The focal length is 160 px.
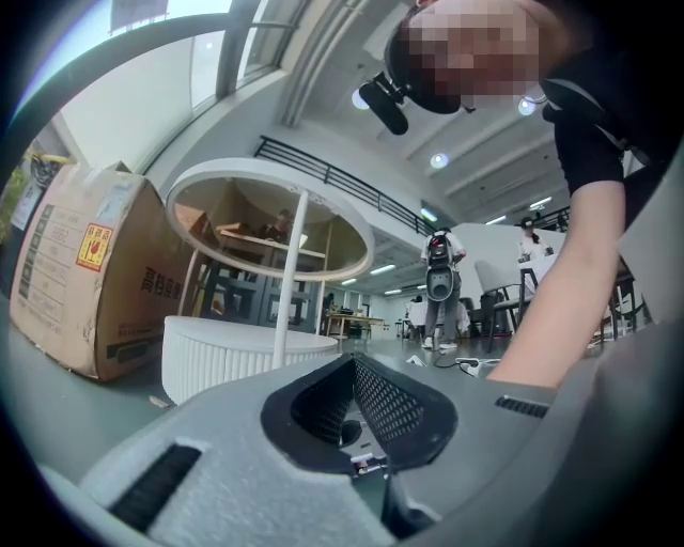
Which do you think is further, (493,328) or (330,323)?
(330,323)

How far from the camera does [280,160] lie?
9.136 feet

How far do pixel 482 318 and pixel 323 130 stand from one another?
626.0 centimetres

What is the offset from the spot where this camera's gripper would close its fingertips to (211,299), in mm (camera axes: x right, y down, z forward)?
(-887, 110, 753)

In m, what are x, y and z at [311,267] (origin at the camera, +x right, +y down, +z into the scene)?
(-0.136, -0.027, 0.615)

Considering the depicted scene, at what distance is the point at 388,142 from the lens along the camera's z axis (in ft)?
15.09

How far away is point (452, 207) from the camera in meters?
6.37

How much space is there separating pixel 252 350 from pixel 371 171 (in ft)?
16.48

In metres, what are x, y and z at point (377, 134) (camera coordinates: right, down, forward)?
(0.990, -4.518, 4.184)

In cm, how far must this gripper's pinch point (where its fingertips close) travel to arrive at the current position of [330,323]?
390.7

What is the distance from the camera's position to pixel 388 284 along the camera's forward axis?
723.9 centimetres

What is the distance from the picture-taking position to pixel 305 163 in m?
3.07

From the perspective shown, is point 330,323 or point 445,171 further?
point 445,171

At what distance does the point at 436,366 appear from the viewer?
0.89 m

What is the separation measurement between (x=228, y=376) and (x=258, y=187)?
11.43 inches

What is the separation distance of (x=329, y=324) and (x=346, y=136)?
17.263ft

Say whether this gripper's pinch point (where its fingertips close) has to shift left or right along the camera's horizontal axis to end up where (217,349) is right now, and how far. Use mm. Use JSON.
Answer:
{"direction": "left", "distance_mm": 194}

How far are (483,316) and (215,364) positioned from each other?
4484 mm

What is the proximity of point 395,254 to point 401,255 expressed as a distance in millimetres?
179

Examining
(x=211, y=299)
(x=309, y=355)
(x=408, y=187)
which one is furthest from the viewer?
(x=408, y=187)

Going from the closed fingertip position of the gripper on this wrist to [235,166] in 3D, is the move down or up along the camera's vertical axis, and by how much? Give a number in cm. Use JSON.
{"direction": "up", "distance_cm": 20.4}

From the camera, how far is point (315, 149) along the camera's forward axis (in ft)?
10.90

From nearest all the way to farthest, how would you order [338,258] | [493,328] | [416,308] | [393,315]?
[338,258] < [493,328] < [416,308] < [393,315]

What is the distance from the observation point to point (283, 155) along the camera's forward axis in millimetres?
2826

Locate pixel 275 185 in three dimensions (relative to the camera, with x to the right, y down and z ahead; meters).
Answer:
(-0.105, -0.132, 0.209)

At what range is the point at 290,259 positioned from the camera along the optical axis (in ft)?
0.62

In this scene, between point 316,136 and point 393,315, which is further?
point 393,315
